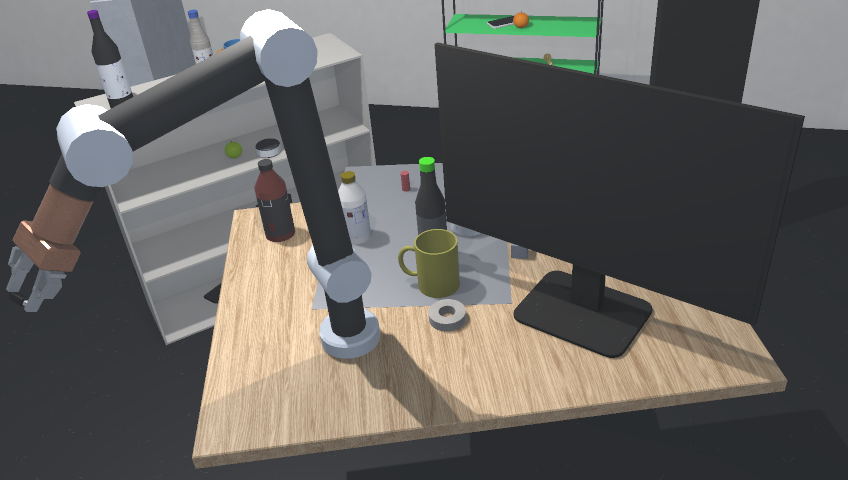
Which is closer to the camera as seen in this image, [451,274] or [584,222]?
[584,222]

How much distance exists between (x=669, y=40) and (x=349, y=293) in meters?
1.66

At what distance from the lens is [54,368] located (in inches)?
108.71

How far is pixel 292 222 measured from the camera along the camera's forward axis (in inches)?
68.35

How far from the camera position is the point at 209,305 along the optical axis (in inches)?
116.98

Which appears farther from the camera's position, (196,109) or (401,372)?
(401,372)

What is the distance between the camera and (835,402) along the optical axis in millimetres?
2383

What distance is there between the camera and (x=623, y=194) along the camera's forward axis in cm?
126.9

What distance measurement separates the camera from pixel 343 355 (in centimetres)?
140.8

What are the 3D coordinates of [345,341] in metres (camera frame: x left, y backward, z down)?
(0.141, -1.403, 0.182)

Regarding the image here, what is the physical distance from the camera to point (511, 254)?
1.62 meters

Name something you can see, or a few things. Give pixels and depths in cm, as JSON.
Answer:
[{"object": "mug", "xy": [435, 267], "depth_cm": 149.1}, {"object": "bottle", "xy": [273, 203], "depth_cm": 167.3}]

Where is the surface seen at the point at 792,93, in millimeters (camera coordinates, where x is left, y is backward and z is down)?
(-1725, -3663, -686)

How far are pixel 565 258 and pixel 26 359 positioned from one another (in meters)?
2.22

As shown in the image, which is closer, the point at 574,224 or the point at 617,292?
the point at 574,224

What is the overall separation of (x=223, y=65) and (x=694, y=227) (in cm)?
74.5

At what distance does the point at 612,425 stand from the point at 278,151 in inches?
56.00

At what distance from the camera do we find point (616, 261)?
1.35m
